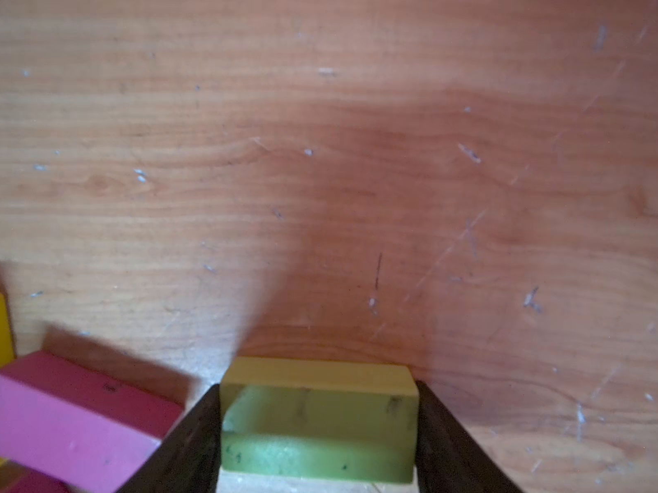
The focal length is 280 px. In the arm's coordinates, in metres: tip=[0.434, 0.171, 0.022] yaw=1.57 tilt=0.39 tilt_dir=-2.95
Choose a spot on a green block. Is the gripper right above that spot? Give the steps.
Green block: pixel (316, 452)
Where the gripper would land: (321, 400)
Gap right in the image: about -0.001 m
Gap up in the image: about -0.006 m
Image right, in the arm's axes = (cos(yaw), sin(yaw)) = (cos(1.57), sin(1.57)) = (0.001, 1.000)
Image up, in the arm's axes = (-sin(yaw), cos(yaw)) = (-1.000, 0.001)
Move = gap right * image right + gap up * image up = -0.001 * (0.001, 1.000) + (-0.006) * (-1.000, 0.001) = (0.006, -0.001) m
Goal = tip + move = (0.434, 0.171) + (0.006, -0.001) = (0.440, 0.170) m
Length of the move = sqrt(0.006^2 + (-0.001)^2) = 0.006 m
Lined up (within 0.02 m)? 0.006 < 0.02, so yes
